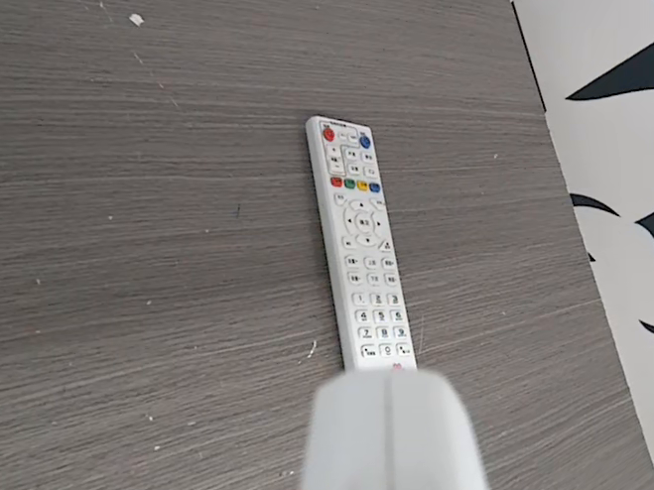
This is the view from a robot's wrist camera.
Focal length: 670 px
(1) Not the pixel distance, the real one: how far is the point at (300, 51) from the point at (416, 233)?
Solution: 0.147 metres.
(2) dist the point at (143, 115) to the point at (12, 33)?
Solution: 0.073 metres.
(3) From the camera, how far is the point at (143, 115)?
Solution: 0.405 metres.
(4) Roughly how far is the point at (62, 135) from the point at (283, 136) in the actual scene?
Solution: 0.140 metres.
